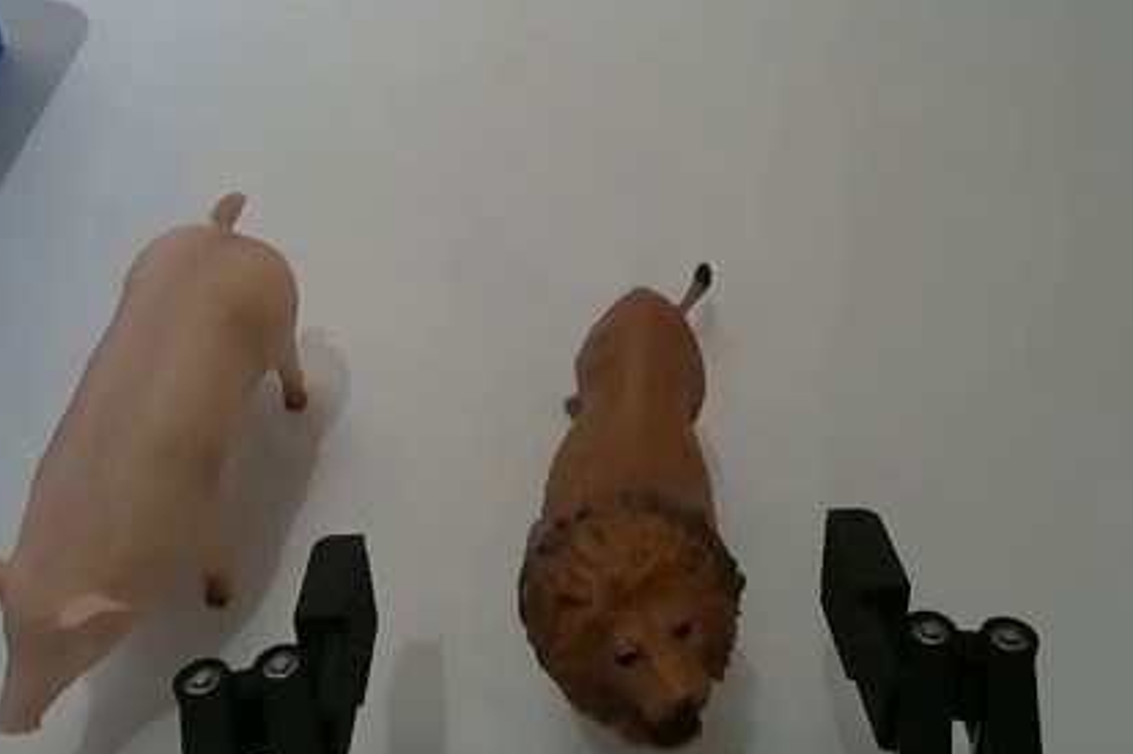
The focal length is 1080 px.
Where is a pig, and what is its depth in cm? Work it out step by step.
Location: (122, 514)
Endpoints: (0, 693), (291, 271)
Size in pixels = √((291 − 0)² + (693 − 271)²) = 513 px
Real size ≈ 8.7 cm
Depth = focal length × real size ÷ size in pixels = 1080 × 8.7 ÷ 513 = 18.3 cm
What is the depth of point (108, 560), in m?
0.169
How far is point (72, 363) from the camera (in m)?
0.238
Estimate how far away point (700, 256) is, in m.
0.268
